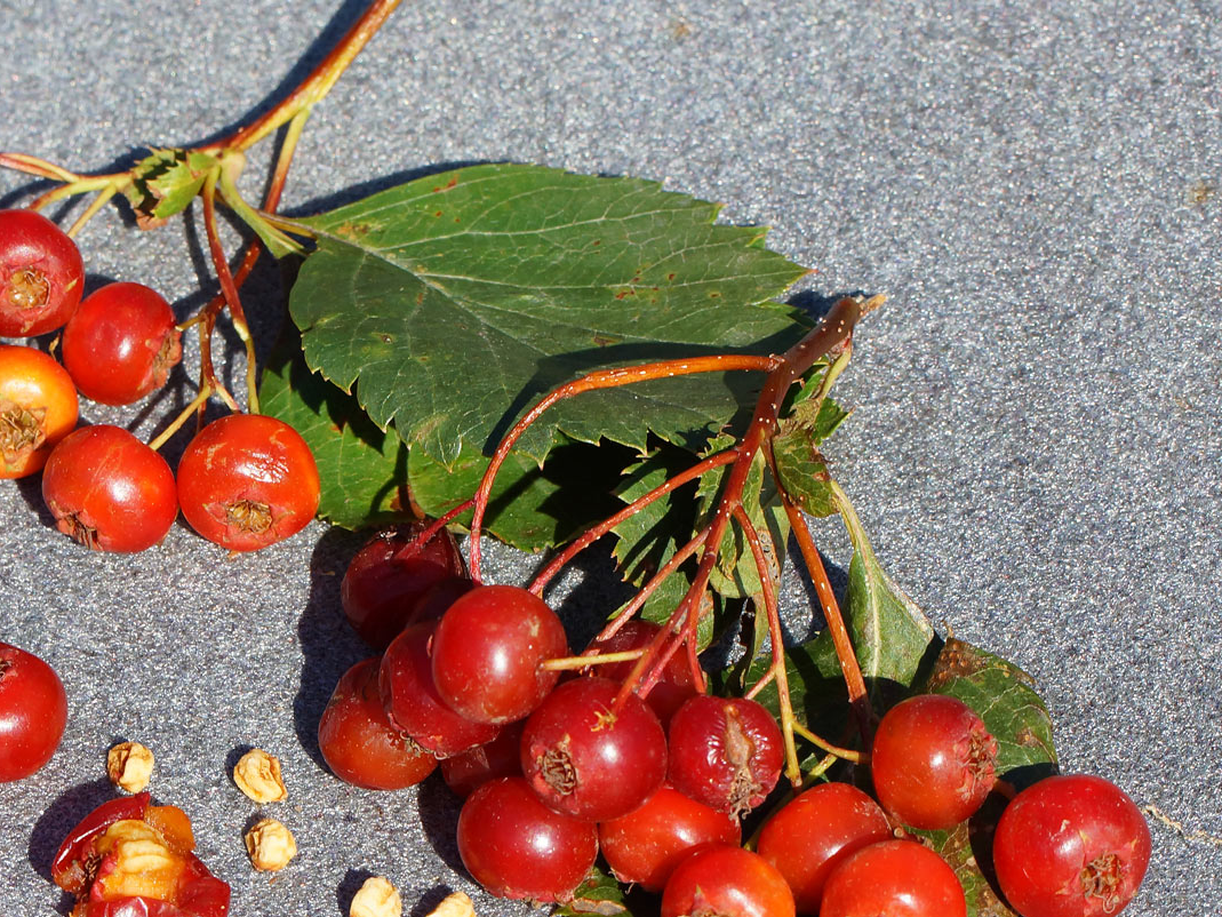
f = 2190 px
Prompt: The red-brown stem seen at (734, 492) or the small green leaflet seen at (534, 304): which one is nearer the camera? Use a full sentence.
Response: Between the small green leaflet seen at (534, 304) and the red-brown stem seen at (734, 492), the nearer to the camera turns out to be the red-brown stem.

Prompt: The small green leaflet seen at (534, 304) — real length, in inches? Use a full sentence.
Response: The object referred to as the small green leaflet seen at (534, 304) is roughly 1.9 inches long.

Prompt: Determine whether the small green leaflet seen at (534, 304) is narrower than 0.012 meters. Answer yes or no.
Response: no

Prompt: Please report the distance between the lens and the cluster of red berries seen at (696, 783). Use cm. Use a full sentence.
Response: Measured from the camera, the cluster of red berries seen at (696, 783) is 16.9 centimeters away.

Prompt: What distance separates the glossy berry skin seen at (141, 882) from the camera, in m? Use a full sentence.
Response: In this image, the depth of the glossy berry skin seen at (141, 882) is roughly 0.182 meters.

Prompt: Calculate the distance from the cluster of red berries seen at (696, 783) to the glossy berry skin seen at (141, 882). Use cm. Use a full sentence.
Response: Taking depth into account, the cluster of red berries seen at (696, 783) and the glossy berry skin seen at (141, 882) are 4.7 centimeters apart.

